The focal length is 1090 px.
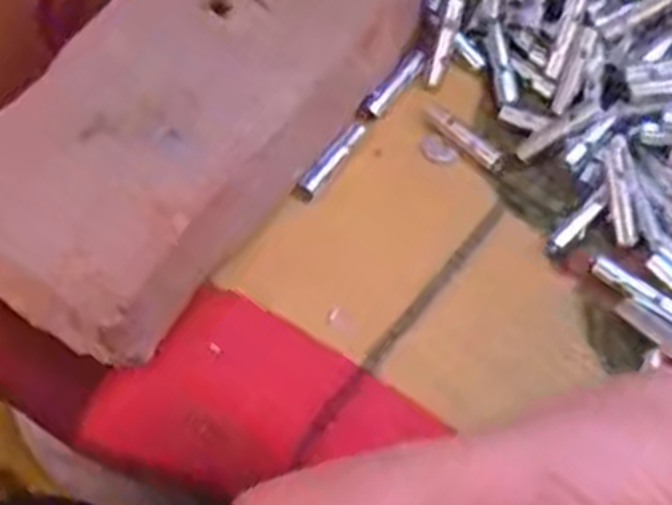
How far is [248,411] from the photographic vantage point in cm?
45.6

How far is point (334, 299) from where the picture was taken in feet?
1.65

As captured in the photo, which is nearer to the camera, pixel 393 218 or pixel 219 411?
pixel 219 411

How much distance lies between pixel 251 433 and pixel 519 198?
0.16m

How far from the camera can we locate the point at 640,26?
20.54 inches

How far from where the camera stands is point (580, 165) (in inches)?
19.72

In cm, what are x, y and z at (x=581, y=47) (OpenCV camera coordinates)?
(12.0, -10.0, 52.4)

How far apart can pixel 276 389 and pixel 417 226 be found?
0.12 meters

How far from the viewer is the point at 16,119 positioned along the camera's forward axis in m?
0.47

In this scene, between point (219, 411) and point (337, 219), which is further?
point (337, 219)

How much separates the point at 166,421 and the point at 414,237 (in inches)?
5.84

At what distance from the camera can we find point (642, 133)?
49.5cm

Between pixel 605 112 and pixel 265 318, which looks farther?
pixel 605 112

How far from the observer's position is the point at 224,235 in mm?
468

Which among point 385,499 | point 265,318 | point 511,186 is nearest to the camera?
point 385,499

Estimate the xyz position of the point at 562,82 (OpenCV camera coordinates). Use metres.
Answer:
(0.110, -0.082, 0.524)

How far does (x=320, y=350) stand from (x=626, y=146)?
0.566 ft

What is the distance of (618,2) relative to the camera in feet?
1.71

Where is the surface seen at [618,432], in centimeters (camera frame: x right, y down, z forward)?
(8.5, 5.3, 33.2)

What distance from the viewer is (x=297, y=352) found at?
455mm

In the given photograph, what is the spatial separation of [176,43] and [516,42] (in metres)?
0.17

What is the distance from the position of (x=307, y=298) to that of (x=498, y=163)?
0.11 meters

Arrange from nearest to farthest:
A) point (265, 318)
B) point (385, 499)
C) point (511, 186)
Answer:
point (385, 499) < point (265, 318) < point (511, 186)
